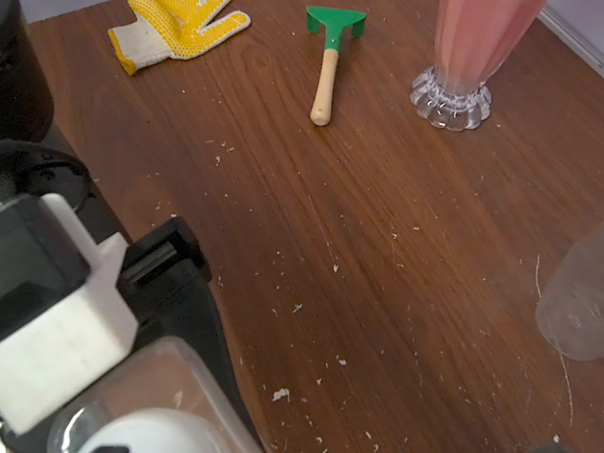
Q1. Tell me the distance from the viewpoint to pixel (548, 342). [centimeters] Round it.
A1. about 41 centimeters

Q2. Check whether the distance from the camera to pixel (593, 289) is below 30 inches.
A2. yes

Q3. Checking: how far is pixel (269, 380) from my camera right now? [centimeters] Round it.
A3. about 38 centimeters

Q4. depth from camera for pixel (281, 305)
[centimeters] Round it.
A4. about 42 centimeters

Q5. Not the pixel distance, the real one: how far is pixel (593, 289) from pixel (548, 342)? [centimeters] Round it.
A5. about 9 centimeters

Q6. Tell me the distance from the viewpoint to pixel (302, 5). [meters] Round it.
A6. about 0.63 meters

